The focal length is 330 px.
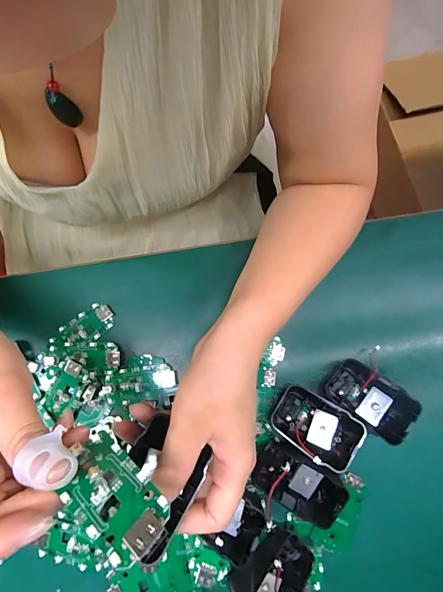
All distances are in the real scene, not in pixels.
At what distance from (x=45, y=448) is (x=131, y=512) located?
0.163 feet

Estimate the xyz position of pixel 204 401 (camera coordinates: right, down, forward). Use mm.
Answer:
(-9, 59, 182)

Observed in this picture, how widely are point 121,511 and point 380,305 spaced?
28.6 centimetres

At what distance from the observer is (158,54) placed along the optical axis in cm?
16.8

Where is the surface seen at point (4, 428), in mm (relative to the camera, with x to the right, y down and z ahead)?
(-102, 62, 153)

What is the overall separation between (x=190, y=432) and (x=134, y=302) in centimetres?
17.2

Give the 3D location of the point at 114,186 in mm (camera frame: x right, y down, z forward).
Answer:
(-80, -81, 242)

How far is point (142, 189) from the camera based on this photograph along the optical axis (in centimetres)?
25.2

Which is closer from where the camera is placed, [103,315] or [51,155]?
[51,155]

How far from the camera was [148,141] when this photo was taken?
21.1 centimetres

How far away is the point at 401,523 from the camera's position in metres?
0.289

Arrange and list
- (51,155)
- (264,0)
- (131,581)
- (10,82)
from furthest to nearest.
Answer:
(131,581) → (51,155) → (10,82) → (264,0)

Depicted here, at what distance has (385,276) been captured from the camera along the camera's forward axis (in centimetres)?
33.3

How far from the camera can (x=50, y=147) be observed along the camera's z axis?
0.755ft

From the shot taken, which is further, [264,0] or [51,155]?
[51,155]

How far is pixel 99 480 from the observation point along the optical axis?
0.150 meters

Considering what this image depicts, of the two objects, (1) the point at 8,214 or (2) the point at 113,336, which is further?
(1) the point at 8,214

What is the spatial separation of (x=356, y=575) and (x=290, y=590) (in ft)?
0.207

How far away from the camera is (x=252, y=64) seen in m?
0.179

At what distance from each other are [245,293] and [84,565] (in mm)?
264

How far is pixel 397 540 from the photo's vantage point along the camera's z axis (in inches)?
11.23

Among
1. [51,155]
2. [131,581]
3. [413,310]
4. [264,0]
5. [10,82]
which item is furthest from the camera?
[413,310]

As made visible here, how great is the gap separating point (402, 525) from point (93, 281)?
35.9 cm
